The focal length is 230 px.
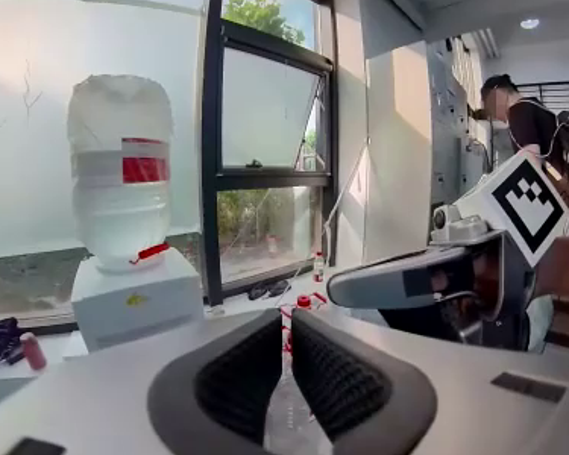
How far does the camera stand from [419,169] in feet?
3.720

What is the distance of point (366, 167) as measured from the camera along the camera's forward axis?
1.419 meters

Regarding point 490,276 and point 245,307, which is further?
point 245,307

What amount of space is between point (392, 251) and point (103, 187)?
144.8cm

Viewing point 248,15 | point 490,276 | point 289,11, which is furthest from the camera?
point 289,11

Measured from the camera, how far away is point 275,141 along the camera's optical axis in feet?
4.477

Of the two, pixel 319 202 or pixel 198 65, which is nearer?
pixel 198 65

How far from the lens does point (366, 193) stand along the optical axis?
1454mm

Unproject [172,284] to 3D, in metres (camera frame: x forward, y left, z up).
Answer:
(0.516, 0.266, -0.141)

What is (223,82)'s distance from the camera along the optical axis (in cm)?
106.6

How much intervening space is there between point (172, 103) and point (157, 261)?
0.832m

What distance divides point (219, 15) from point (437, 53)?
4.379 ft

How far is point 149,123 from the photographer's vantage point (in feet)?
1.505

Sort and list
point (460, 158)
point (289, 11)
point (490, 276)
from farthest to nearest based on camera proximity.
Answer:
point (460, 158)
point (289, 11)
point (490, 276)

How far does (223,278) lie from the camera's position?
138.7cm

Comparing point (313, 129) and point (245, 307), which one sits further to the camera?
point (313, 129)

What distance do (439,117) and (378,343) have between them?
1.473 meters

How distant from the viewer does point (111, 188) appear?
0.421 meters

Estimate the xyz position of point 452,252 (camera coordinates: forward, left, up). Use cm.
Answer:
(14.6, -12.2, -2.1)

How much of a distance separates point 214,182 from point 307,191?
77.8 cm

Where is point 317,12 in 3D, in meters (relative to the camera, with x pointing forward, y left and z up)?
(1.361, -0.274, 1.719)

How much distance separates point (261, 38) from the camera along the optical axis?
1079mm

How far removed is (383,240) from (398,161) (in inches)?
19.90
